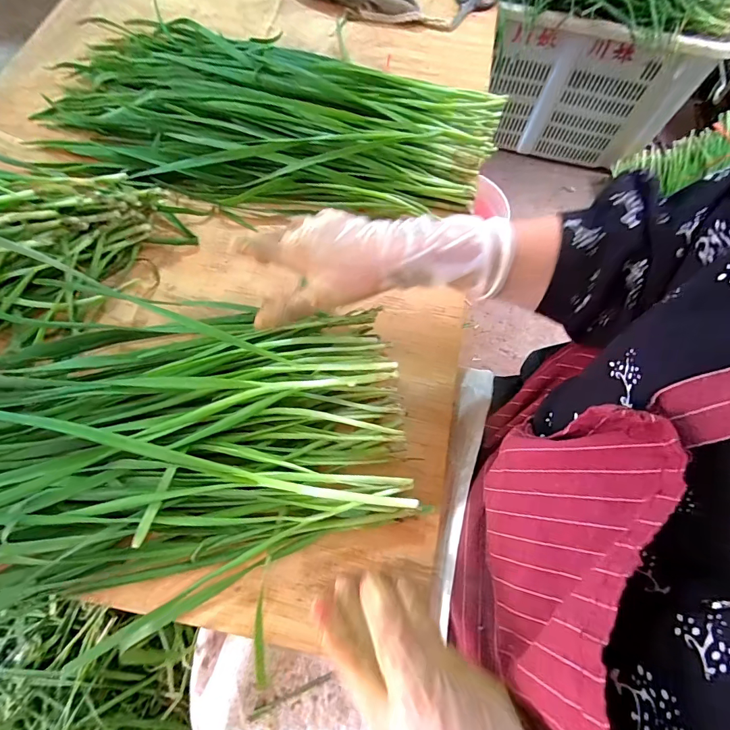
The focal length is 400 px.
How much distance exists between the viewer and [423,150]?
1.374 ft

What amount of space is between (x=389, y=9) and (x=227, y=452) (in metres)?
0.64

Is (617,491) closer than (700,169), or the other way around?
(617,491)

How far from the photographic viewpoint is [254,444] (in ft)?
1.02

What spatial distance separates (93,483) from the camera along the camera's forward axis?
11.12 inches

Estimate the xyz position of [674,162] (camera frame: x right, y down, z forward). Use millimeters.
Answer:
(803, -525, 1025)

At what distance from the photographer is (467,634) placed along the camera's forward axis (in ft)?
0.90

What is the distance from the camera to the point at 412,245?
10.35 inches

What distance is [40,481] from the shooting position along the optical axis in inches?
11.10

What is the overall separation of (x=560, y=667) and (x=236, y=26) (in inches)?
29.71

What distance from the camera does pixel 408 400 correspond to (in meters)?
0.35

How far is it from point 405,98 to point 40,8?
1.89 meters

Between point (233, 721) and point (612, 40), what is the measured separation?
4.435 ft

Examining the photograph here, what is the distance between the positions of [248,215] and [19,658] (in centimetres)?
56.7

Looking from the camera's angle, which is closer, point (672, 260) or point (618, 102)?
point (672, 260)

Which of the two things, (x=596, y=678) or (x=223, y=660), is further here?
(x=223, y=660)

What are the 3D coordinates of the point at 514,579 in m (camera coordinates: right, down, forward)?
(0.079, 0.114, 0.212)

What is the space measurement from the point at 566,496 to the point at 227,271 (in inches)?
13.89

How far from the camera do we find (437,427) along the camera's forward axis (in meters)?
0.35

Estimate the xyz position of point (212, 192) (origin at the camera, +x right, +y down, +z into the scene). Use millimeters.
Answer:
(-167, -188, 433)

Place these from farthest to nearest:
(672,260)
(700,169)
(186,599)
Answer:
(700,169) > (186,599) > (672,260)

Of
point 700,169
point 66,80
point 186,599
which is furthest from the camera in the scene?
point 700,169

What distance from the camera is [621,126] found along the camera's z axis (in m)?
1.09
